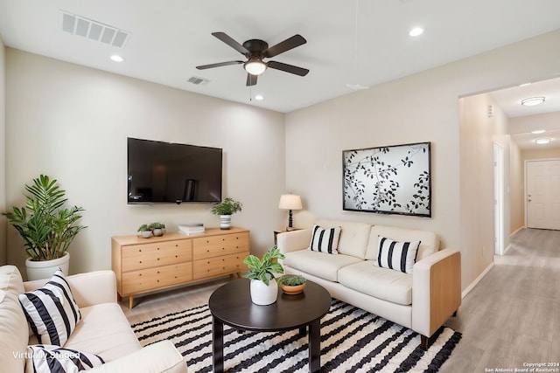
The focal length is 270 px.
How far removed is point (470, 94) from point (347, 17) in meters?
1.67

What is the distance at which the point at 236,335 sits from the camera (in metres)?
2.40

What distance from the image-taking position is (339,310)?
2920 mm

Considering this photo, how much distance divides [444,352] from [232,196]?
10.4 ft

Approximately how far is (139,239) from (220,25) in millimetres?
2434

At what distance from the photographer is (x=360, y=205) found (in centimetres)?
379

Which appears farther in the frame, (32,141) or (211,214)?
(211,214)

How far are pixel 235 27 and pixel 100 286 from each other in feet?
7.95

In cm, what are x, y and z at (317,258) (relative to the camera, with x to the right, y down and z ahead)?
(46, 89, 333)

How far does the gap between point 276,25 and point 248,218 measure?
293cm

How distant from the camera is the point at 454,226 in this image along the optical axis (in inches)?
116

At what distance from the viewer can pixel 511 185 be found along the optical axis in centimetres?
642

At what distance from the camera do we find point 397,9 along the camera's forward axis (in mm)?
2055

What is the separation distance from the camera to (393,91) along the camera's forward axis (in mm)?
3461

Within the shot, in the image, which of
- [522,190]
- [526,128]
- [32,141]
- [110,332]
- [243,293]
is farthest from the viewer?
[522,190]

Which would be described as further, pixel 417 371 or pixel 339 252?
pixel 339 252

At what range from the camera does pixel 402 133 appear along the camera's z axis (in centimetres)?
337

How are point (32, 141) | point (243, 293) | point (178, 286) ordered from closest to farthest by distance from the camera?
point (243, 293)
point (32, 141)
point (178, 286)

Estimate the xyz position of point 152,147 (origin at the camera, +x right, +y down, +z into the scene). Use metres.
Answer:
(-1.61, -0.50, 3.40)

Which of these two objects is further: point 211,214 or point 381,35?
point 211,214

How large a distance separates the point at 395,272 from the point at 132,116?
3576 millimetres

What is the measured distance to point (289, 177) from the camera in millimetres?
4953

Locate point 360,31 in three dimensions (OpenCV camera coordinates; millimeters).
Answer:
(705, -1372, 2363)
